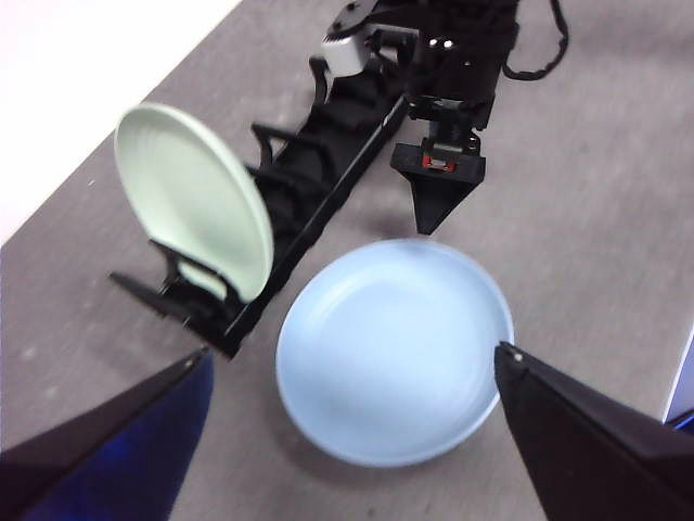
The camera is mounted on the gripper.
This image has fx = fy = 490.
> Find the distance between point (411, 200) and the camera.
20.3 inches
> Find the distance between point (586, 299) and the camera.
15.9 inches
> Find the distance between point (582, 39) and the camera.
22.5 inches
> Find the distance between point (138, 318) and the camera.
21.2 inches
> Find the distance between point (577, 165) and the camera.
18.7 inches
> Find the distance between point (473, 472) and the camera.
14.2 inches
